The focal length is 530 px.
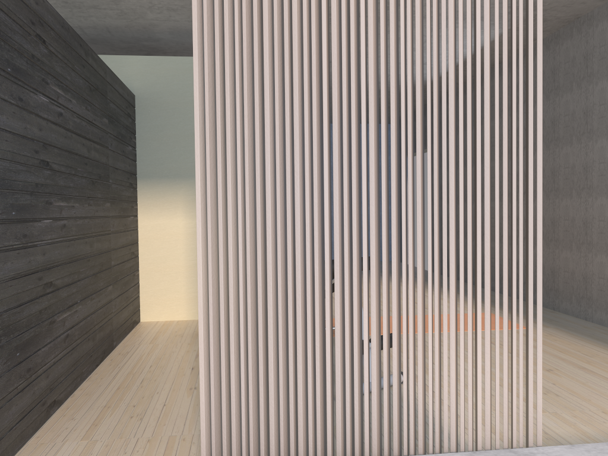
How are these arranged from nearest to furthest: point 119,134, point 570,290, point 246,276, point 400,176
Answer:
point 246,276
point 119,134
point 570,290
point 400,176

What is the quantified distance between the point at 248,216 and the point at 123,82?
3.39m

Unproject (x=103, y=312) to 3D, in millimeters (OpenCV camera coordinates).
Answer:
(-1415, 593, 3719)

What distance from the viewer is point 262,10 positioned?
1619 mm

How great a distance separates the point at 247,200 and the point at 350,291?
1.40 ft

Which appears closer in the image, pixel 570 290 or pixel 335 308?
pixel 335 308

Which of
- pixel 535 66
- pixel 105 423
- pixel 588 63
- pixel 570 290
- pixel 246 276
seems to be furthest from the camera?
pixel 535 66

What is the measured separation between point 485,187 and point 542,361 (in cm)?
235

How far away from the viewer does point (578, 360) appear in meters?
3.55

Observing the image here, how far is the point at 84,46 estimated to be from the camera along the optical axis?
337 centimetres

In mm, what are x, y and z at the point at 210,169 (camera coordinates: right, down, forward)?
(-280, -175, 1578)

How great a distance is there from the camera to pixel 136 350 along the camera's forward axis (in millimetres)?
3965

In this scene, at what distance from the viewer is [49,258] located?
270 cm

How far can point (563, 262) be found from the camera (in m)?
5.12

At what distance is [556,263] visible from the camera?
17.2 feet

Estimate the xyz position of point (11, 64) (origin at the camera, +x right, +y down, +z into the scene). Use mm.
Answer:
(-1274, -713, 2294)

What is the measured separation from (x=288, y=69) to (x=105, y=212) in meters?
2.65

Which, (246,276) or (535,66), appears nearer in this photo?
(246,276)

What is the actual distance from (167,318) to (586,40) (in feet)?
15.2

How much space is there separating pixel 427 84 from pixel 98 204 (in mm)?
2709

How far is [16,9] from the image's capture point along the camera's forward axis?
2.36 meters

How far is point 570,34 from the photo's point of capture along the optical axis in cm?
495

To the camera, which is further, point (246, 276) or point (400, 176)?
point (400, 176)
